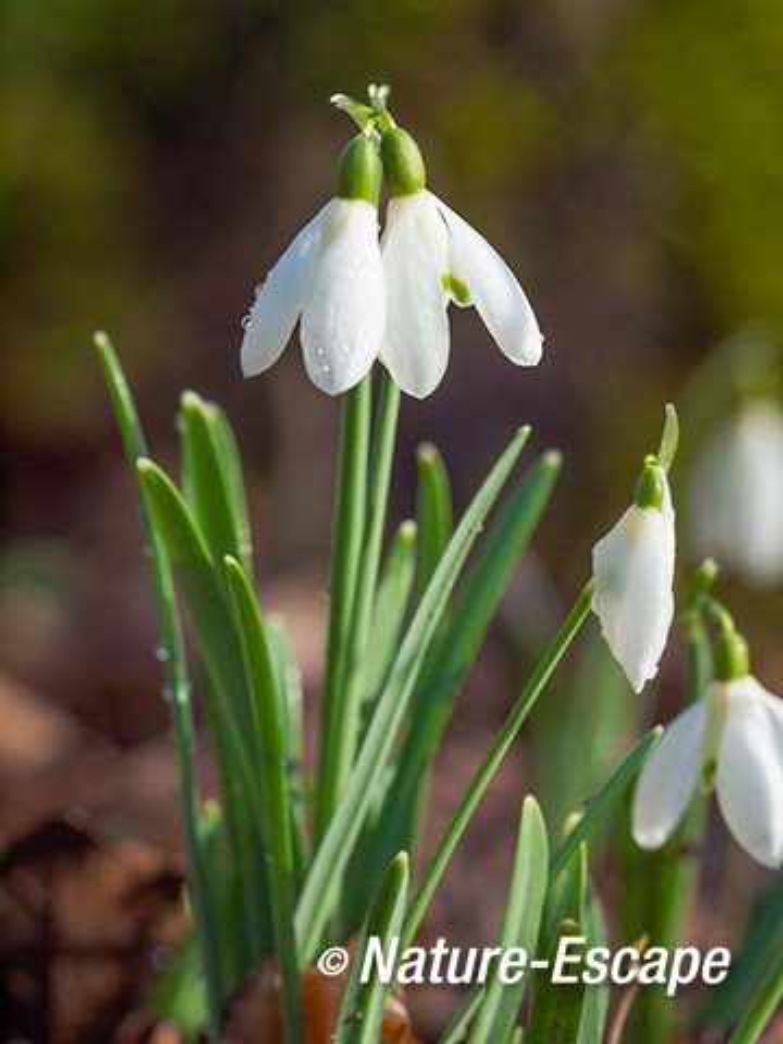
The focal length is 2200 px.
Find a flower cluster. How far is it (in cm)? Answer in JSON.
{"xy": [383, 277], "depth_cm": 22.1}
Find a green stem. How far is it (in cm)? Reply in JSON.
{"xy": [342, 588], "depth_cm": 25.0}
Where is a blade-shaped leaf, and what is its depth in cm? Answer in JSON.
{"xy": [392, 712], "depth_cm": 25.1}
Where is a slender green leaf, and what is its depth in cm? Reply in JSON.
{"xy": [172, 686], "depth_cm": 26.0}
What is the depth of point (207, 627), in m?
0.251
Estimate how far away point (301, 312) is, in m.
0.226
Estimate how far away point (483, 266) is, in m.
0.223
